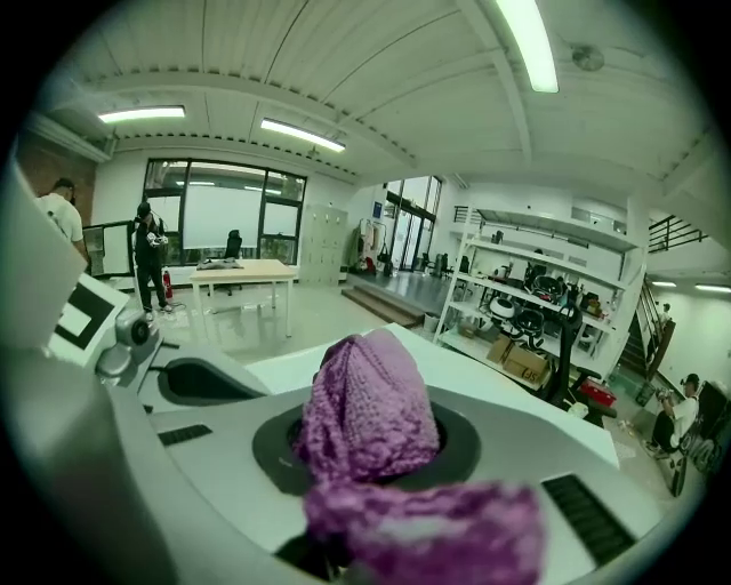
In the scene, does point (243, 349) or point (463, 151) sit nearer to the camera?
point (243, 349)

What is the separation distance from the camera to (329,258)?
3974 millimetres

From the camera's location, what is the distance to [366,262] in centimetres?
479.6

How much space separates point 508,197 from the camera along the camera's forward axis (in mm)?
4830

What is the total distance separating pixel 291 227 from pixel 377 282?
2.485 m

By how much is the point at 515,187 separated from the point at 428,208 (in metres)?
3.404

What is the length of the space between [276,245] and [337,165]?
2339 millimetres

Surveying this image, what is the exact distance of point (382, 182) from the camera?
341.8cm

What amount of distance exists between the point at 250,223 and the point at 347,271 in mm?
2704

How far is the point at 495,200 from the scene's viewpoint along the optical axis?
5.313 meters

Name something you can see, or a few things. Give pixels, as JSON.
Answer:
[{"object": "cloth", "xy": [369, 413]}]

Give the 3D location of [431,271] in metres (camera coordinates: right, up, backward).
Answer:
(2.745, 1.016, -7.430)

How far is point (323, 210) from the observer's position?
3459 mm

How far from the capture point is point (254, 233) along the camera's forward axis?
3280 mm

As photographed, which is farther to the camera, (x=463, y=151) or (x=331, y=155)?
(x=331, y=155)

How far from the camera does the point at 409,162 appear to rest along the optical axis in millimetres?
2560

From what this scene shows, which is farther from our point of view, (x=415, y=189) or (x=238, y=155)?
(x=415, y=189)

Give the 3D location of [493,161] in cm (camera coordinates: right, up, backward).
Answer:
(176.8, 188.8, -177.3)
